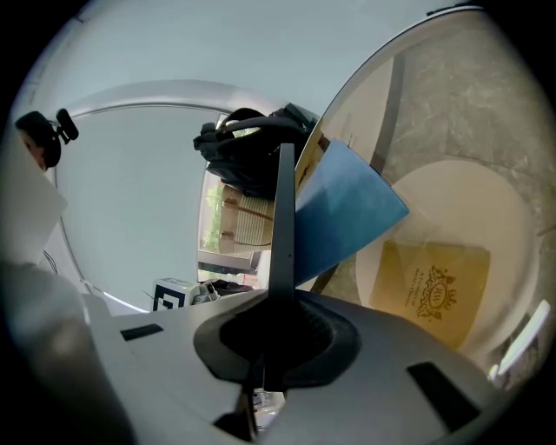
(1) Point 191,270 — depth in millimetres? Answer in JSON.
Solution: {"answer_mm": 780}
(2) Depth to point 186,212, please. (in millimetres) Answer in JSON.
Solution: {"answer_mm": 638}
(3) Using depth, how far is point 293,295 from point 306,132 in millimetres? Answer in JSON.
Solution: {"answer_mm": 413}
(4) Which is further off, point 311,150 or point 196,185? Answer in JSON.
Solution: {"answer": "point 196,185"}
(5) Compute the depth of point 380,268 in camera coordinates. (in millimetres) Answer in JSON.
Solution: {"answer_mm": 269}
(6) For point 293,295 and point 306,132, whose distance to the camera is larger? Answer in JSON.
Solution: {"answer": "point 306,132"}
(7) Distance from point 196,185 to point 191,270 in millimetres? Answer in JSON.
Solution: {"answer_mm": 582}
